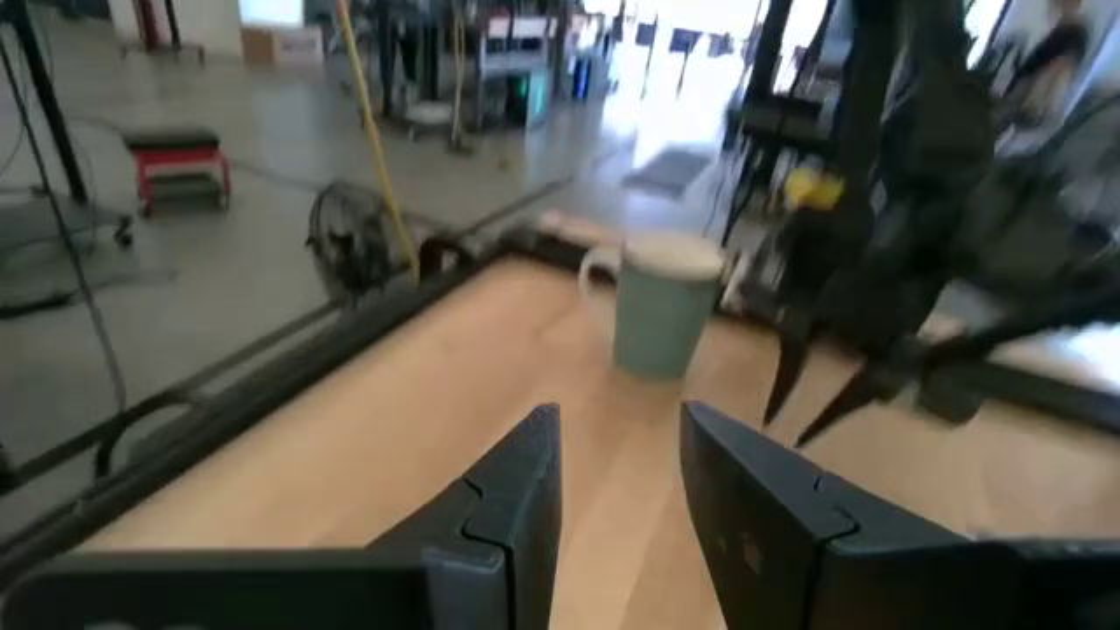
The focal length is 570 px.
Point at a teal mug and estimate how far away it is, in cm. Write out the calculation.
Pixel: (667, 265)
Edges: (651, 233), (651, 377)
Apparent size = 377 - 233 = 144 px
Physical size ≈ 13.5 cm
Distance = focal length * physical size / apparent size = 570 * 13.5 / 144 = 53.4 cm
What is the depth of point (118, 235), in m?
2.515
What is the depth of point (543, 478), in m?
0.077
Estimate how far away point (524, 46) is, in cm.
485.6
